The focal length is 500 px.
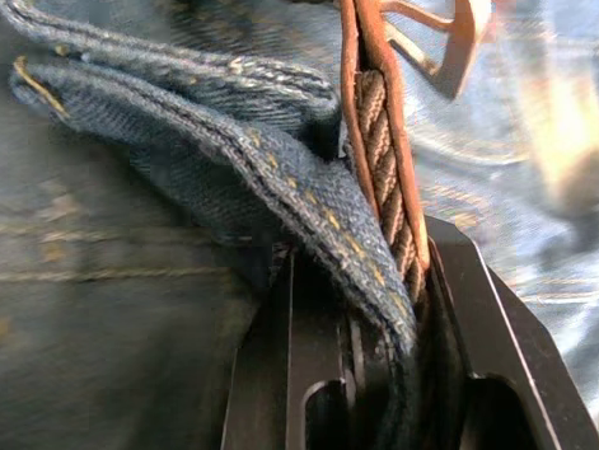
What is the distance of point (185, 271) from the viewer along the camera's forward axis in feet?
0.317

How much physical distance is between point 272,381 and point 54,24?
0.216 ft

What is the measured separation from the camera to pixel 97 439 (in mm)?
81

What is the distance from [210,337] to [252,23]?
66mm

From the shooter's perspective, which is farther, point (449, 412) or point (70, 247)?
point (70, 247)

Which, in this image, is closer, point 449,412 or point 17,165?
point 449,412

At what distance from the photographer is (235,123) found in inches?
2.82

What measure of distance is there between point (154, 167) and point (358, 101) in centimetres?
4.0

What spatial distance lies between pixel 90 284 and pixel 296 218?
0.044 metres

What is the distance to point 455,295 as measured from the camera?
0.212 ft

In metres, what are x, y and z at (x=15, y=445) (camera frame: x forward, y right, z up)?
(0.076, -0.043, -0.033)

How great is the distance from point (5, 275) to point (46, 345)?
13mm

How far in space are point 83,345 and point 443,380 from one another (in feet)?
0.195

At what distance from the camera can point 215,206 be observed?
92 millimetres

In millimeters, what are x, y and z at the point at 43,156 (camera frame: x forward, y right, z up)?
(91, -45, 12)

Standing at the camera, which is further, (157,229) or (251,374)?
(157,229)

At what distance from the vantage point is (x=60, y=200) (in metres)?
0.090

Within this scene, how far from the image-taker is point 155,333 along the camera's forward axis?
3.58 inches

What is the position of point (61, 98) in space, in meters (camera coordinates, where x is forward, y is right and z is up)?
(0.084, -0.039, 0.021)

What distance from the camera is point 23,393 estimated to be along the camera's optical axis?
79 mm

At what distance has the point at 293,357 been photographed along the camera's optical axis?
0.061 metres
